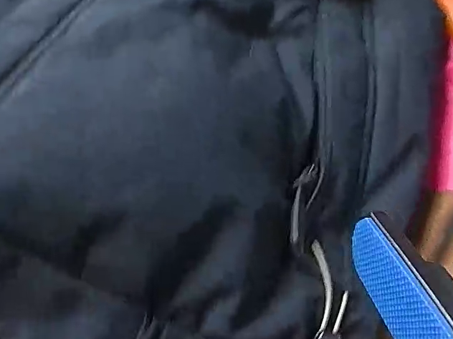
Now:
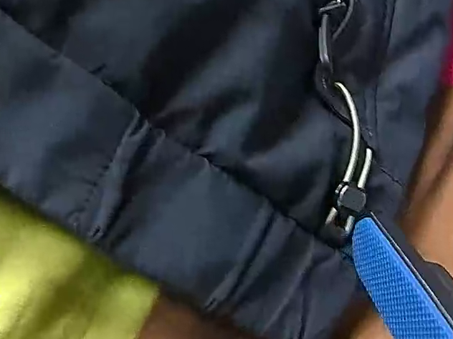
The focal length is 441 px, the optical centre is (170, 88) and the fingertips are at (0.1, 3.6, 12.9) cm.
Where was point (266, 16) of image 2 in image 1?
[242, 217]
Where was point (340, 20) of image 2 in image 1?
[313, 187]
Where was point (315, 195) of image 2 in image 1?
out of view
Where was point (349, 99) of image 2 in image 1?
[322, 260]
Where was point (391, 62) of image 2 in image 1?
[368, 201]
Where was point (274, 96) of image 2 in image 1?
[254, 280]
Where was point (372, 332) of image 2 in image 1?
out of view
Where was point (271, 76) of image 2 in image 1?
[250, 265]
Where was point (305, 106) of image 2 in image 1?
[282, 280]
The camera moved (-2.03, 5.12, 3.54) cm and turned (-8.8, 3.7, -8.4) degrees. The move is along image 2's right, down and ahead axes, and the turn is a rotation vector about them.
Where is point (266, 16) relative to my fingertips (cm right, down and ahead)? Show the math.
Same point in image 1: (242, 217)
Lens distortion: small
Without the rotation = (242, 217) rotated by (8.8, -3.7, 8.4) degrees = (197, 152)
Shift in y = 152 - 16 = 136 px
Pixels from centre = 152 - 88 = 64 px
Depth = (focal length * move down - pixels from centre * move ahead) / shift = (441 * 5.12 - 64 * 3.54) / 136 = (2257.92 - 226.56) / 136 = 2031.36 / 136 = 14.9 cm
Right of the camera = (x - centre x) * depth / focal length = (266 - 170) * 14.9 / 441 = 3.2 cm
Down from the camera = (y - centre y) * depth / focal length = (16 - 88) * 14.9 / 441 = -2.4 cm
Offset = (right, down, depth) - fingertips = (3.2, -2.4, 14.9) - (0.1, 3.6, 12.9) = (3.1, -6.0, 2.0) cm
If I closed now, would that point be between the fingertips? no
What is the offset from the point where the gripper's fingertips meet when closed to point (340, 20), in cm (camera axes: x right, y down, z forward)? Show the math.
Same point in image 1: (313, 187)
Lens distortion: too large to triangulate
Depth by eye ~ 16.5 cm
Right of the camera ~ 6.8 cm
Down from the camera ~ -2.7 cm
Offset = (right, down, depth) - fingertips = (6.8, -2.7, 16.5) - (0.1, 3.6, 12.9) = (6.7, -6.3, 3.6) cm
If I closed now, would that point be between the fingertips? no
